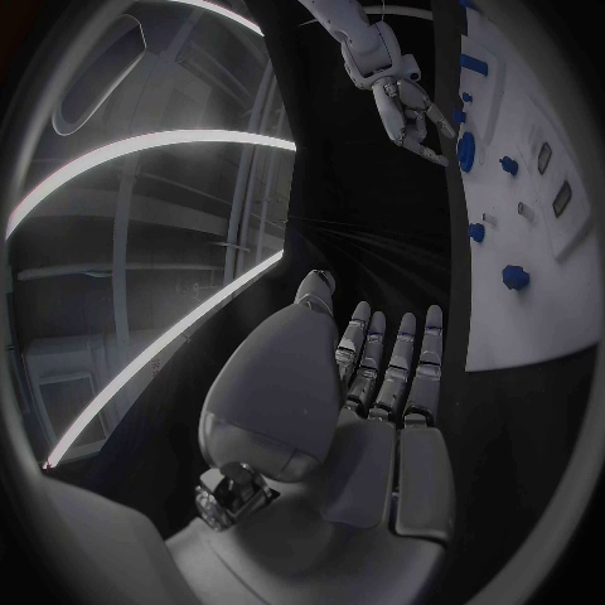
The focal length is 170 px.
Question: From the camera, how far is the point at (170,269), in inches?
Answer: ~72.2 in.

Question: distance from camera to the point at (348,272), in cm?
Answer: ~103.9 cm.

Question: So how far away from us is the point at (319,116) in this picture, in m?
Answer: ~1.032 m.

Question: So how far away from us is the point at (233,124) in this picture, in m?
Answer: ~1.941 m.

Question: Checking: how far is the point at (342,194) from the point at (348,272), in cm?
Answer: ~53.4 cm.

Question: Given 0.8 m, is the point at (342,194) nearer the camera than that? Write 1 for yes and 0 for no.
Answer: 0

